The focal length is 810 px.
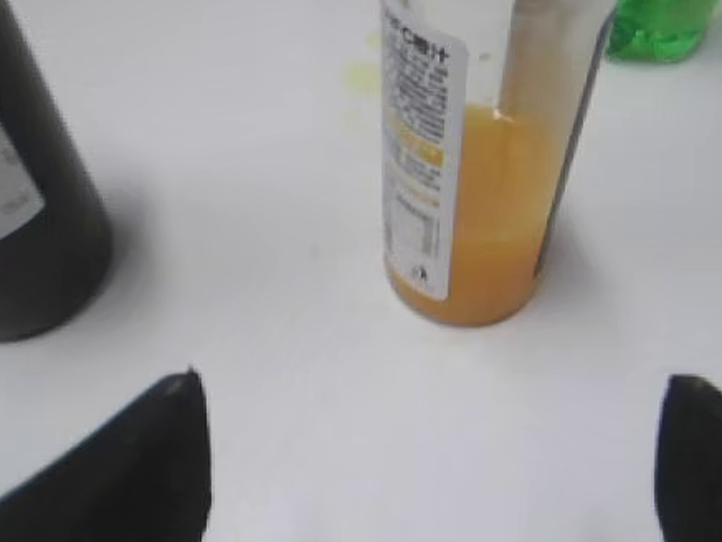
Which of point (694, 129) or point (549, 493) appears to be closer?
point (549, 493)

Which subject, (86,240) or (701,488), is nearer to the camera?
(701,488)

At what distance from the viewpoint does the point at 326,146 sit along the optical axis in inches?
11.08

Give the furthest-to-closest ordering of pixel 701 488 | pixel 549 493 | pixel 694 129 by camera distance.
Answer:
pixel 694 129, pixel 549 493, pixel 701 488

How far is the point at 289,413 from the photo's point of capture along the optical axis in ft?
0.73

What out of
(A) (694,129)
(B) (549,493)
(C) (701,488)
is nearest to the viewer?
(C) (701,488)

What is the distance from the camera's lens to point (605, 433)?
0.21 m

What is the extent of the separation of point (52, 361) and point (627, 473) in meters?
0.16

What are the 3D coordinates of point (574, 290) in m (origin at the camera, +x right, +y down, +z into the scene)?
(0.063, 0.006, 0.238)

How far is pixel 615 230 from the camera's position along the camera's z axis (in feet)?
0.82

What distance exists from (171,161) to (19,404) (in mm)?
91

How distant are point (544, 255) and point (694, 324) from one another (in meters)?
0.05

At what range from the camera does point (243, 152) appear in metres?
0.28

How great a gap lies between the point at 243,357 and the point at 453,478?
67mm

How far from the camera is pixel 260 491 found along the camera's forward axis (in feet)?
0.69

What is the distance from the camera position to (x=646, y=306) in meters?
0.23

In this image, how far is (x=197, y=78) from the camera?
301 millimetres

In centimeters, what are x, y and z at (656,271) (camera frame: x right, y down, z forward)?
(8.9, 0.0, 24.0)

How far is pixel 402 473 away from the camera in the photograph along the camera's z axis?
21.2cm

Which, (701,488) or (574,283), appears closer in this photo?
(701,488)

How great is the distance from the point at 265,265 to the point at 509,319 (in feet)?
0.25

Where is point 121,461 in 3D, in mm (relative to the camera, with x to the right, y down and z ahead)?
(-26, 21, 94)

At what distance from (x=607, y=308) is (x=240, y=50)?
0.17 m
